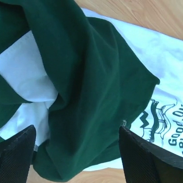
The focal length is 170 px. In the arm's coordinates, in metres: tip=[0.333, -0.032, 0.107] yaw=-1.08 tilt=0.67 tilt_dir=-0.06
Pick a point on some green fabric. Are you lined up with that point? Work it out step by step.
Green fabric: pixel (79, 79)
Where the gripper would land if it went straight down: (59, 113)
Offset right in the picture ≈ 0.019 m
Offset up in the picture ≈ 0.038 m
Picture right, in the arm's axes = (cos(yaw), sin(yaw)) = (cos(-1.08), sin(-1.08)) = (0.471, -0.882)
Picture up, in the arm's axes = (-sin(yaw), cos(yaw)) = (0.882, 0.471)
Move = offset right × picture right + offset up × picture up = 0.019 × (0.471, -0.882) + 0.038 × (0.882, 0.471) = (0.042, 0.001) m
Target = tip + move = (0.333, -0.032) + (0.042, 0.001) = (0.375, -0.031) m
Length of the move = √(0.042² + 0.001²) = 0.042 m
Lined up (within 0.02 m)? 0.042 ≥ 0.02, so no
